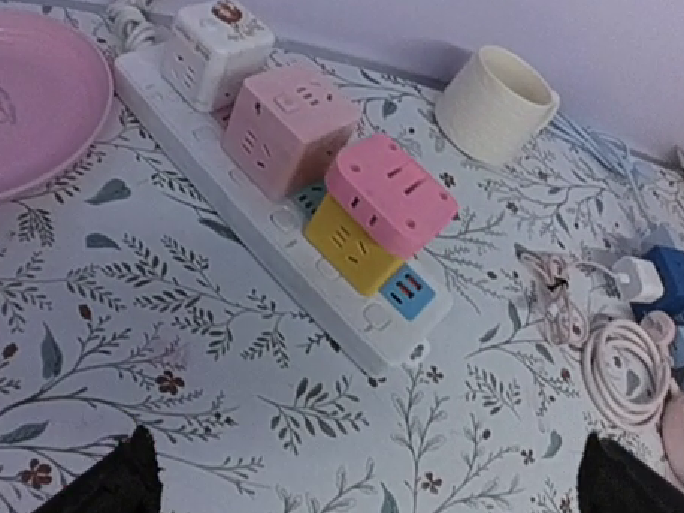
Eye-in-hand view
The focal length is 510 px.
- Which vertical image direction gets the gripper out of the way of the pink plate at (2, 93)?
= down
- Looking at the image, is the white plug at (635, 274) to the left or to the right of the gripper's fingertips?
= right
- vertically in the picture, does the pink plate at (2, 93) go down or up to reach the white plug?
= down
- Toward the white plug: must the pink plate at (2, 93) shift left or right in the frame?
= right
